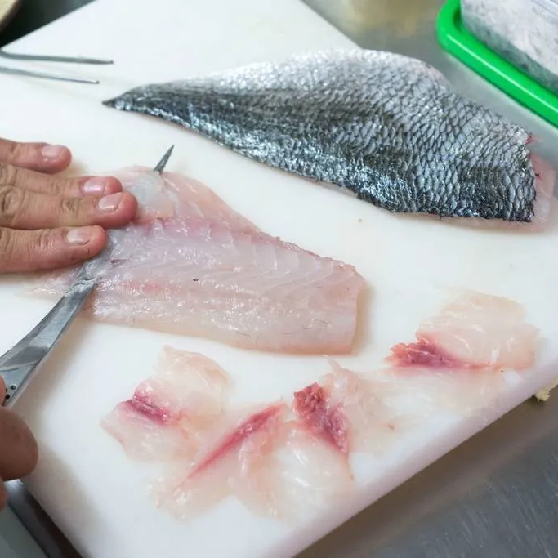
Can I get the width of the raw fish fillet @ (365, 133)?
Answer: 2.8 inches
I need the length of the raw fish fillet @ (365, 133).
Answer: Roughly 9.1 inches.
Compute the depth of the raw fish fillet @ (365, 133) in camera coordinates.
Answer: The camera is 23.1 inches from the raw fish fillet @ (365, 133).
